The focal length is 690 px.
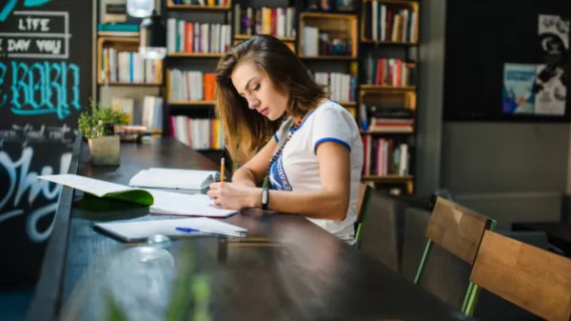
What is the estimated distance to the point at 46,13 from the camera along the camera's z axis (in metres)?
5.52

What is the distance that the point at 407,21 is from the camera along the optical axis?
5996 mm

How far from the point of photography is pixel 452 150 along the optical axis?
6621mm

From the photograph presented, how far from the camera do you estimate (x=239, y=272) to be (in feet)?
4.20

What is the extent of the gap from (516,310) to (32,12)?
4.32 metres

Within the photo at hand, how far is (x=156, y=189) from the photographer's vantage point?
232 centimetres

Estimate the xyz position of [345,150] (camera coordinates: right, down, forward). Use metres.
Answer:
(0.18, -0.03, 2.04)

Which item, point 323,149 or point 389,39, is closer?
point 323,149

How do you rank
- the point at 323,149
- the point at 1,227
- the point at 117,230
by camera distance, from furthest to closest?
the point at 1,227 > the point at 323,149 > the point at 117,230

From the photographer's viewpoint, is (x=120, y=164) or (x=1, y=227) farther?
(x=1, y=227)

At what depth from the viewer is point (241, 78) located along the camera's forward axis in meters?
2.31

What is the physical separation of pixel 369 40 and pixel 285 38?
737 mm

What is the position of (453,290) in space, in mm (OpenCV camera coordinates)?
(727, 564, 3004)

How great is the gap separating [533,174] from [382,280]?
20.0 feet

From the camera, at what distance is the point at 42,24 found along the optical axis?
5508 mm

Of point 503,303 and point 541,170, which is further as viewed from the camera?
point 541,170

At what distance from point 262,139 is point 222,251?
1261 millimetres

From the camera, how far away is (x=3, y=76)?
18.0ft

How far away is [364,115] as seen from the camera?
5.98 m

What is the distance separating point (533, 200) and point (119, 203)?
18.6ft

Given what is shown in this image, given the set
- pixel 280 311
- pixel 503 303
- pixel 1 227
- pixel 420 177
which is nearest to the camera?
pixel 280 311

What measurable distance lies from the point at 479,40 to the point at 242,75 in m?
4.81

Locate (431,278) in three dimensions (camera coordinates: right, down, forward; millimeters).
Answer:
(671, 542, 3189)
